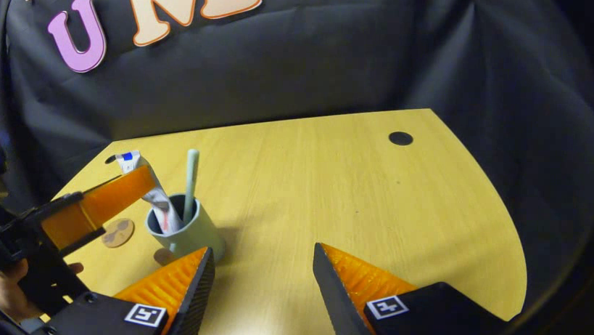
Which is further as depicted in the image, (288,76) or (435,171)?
(288,76)

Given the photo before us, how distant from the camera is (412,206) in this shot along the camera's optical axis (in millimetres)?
321

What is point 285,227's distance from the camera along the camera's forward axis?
329 millimetres

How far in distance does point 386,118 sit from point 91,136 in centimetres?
95.6

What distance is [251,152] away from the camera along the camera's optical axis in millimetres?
515

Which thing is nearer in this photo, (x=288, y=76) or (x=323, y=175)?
(x=323, y=175)

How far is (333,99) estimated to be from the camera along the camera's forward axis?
592mm

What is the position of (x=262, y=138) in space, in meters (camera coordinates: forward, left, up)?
(0.565, 0.085, 0.081)

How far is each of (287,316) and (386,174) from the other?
0.973 feet

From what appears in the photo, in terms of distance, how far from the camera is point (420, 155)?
0.413 meters

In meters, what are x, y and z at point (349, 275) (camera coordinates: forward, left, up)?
(0.113, -0.031, -0.067)

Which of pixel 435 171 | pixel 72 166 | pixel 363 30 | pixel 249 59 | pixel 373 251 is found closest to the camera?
pixel 373 251

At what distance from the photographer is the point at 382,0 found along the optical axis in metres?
0.386

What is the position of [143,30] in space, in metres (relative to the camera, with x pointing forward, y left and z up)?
(0.412, 0.395, 0.414)

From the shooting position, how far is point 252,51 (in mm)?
496

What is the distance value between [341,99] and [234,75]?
0.290m

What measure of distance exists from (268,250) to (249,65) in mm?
480

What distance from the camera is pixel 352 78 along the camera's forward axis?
1.786 feet

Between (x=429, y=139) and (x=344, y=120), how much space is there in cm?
22.1

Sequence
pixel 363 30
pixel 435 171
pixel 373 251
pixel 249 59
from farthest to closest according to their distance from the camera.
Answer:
pixel 249 59
pixel 363 30
pixel 435 171
pixel 373 251

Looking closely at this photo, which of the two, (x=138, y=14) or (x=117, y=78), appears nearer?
(x=138, y=14)

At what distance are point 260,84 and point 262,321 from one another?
22.41 inches

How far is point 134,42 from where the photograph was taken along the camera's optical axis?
1.419 ft
